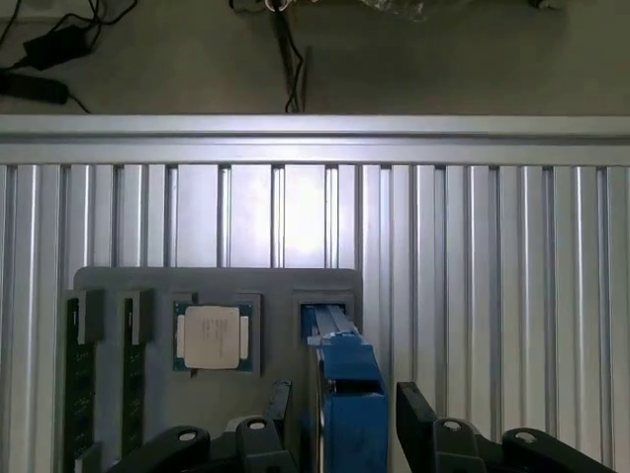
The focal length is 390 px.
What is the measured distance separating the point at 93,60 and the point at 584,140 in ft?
4.220

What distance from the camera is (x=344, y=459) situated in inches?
4.69

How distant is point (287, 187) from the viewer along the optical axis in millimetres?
286

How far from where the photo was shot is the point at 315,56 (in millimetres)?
1153

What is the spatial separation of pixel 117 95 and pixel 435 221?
1156 millimetres

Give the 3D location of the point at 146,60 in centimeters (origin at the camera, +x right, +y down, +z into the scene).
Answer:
(-49.6, -51.9, 114.4)

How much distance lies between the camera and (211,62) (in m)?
1.147

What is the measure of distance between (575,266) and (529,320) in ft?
0.171

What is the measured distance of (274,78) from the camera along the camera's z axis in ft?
3.761

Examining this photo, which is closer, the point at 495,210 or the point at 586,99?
the point at 495,210

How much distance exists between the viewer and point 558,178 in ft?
0.942

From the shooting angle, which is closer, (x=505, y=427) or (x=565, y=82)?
(x=505, y=427)

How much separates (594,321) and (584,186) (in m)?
0.099

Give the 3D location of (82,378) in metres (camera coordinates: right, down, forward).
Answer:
(-0.156, 0.095, 0.257)

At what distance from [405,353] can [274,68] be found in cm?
106.1

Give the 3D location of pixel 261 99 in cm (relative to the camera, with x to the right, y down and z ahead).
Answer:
(-15.6, -40.1, 114.2)

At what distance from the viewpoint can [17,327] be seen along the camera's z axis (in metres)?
0.280

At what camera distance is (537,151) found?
0.943 ft

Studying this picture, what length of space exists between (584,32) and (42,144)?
1.453 meters

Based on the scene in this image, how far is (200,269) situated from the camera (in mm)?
274

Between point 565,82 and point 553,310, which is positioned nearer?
point 553,310
